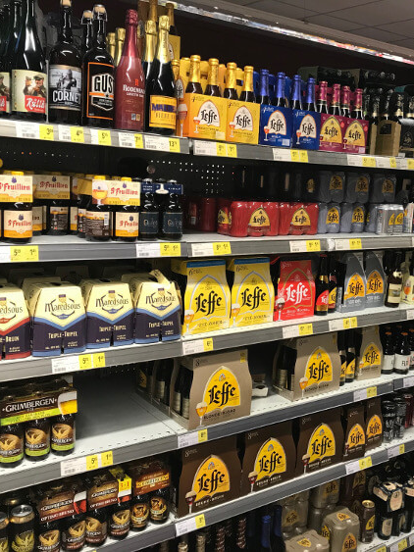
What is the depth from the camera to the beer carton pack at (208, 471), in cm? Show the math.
Opposite edges: (235, 436), (179, 516)
True span across the view ≈ 42.6 cm
Span in the image = sqrt((235 - 179)^2 + (516 - 436)^2) = 98 px
Focal length ≈ 550 px
Depth = focal length * true span / span in the image = 550 * 42.6 / 98 = 239.1 cm
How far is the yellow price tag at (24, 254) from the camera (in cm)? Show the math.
Opposite edges: (10, 254), (38, 253)
True span across the view ≈ 9.3 cm
Span in the image = sqrt((38 - 10)^2 + (254 - 253)^2) = 28 px
Depth = focal length * true span / span in the image = 550 * 9.3 / 28 = 182.7 cm
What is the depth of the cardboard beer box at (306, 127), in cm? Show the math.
Opposite edges: (306, 110), (306, 149)
True span across the view ≈ 18.0 cm
Span in the image = 149 - 110 = 39 px
Depth = focal length * true span / span in the image = 550 * 18.0 / 39 = 253.8 cm
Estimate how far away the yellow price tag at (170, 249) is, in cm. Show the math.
Opposite edges: (159, 249), (181, 249)
True span across the view ≈ 8.1 cm
Span in the image = 181 - 159 = 22 px
Depth = focal length * true span / span in the image = 550 * 8.1 / 22 = 202.5 cm
